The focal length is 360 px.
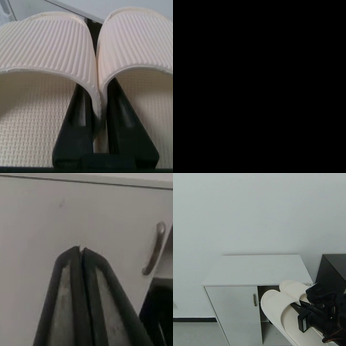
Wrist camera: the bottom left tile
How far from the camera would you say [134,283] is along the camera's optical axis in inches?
21.39

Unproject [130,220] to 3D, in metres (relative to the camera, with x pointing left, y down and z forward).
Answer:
(-0.055, -0.049, 0.473)

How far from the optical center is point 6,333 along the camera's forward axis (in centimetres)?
56.5

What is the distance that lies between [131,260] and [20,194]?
0.18 m

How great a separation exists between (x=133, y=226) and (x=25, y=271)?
157 mm

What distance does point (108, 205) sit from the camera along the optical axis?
17.89 inches

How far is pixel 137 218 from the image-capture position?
18.61 inches

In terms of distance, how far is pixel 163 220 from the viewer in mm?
481

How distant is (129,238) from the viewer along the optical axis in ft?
1.61

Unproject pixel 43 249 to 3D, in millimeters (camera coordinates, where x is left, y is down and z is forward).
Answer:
(58, -13, 478)

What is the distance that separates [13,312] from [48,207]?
185 mm

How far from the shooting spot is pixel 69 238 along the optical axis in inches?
18.68

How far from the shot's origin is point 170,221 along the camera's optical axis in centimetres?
48.5

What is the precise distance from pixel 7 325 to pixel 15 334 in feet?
0.09

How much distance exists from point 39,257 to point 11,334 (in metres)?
0.16

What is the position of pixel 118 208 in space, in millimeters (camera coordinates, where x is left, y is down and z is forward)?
(-39, -63, 460)

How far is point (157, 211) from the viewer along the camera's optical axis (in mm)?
470
